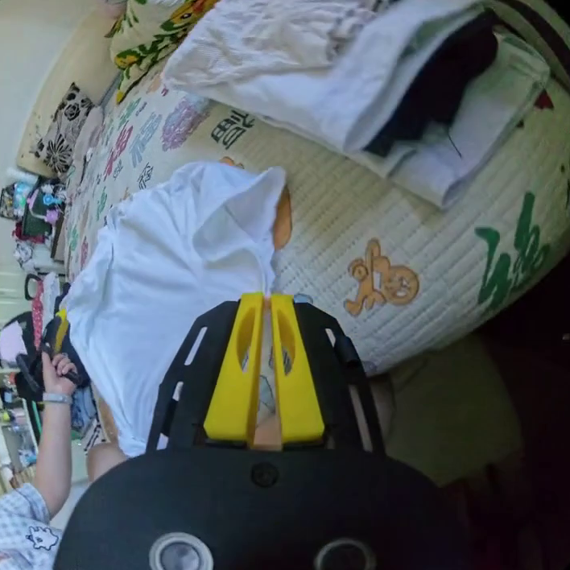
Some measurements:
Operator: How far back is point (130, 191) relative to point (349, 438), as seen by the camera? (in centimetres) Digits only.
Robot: 38.3
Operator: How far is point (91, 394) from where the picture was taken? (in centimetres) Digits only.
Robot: 56.4
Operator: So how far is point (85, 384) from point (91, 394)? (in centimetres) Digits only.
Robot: 4.2
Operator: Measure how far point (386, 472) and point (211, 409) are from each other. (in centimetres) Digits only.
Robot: 5.3
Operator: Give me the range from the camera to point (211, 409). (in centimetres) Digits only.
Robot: 6.1
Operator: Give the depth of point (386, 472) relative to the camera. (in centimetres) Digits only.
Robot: 4.2
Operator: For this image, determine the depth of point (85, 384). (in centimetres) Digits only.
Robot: 56.8
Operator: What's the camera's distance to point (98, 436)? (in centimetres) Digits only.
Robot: 51.0
